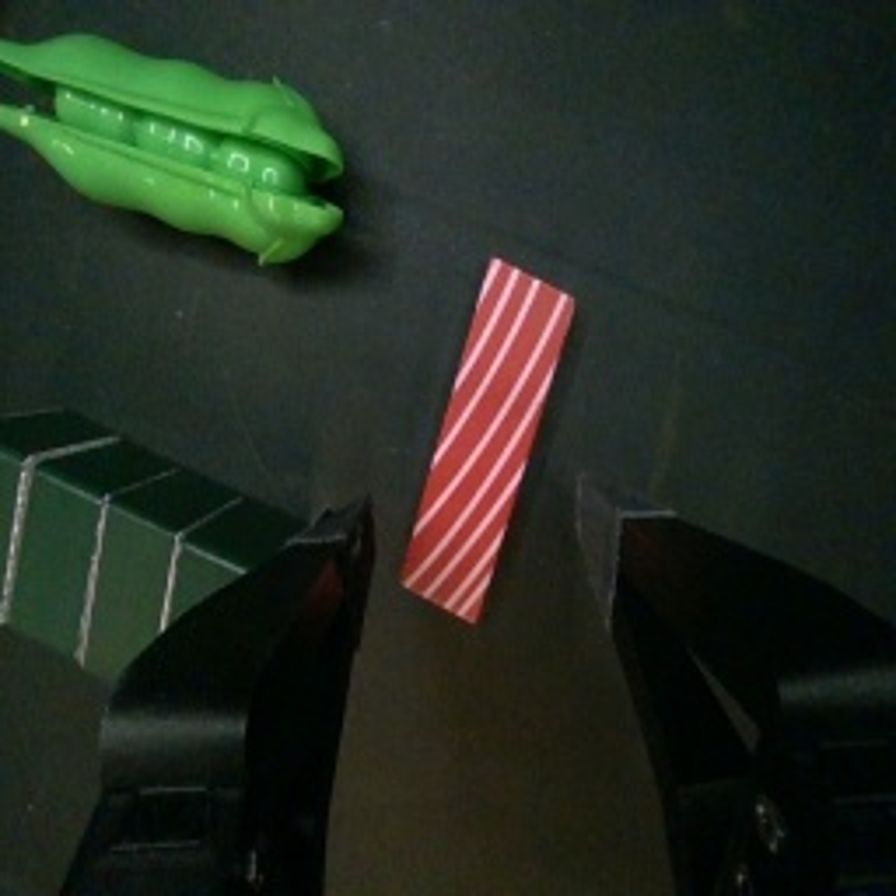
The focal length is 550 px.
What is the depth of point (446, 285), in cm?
14.9
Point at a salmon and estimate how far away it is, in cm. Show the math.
Pixel: (488, 435)
Edges: (441, 427), (531, 455)
Apparent size = √((531 - 441)² + (455 - 427)²) = 94 px
Physical size ≈ 2.4 cm
Depth = focal length · physical size / apparent size = 550 · 2.4 / 94 = 14.0 cm
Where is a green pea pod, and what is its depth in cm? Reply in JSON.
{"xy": [197, 148], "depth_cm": 12.9}
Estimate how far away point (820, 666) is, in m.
0.072
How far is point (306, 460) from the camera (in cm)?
15.8
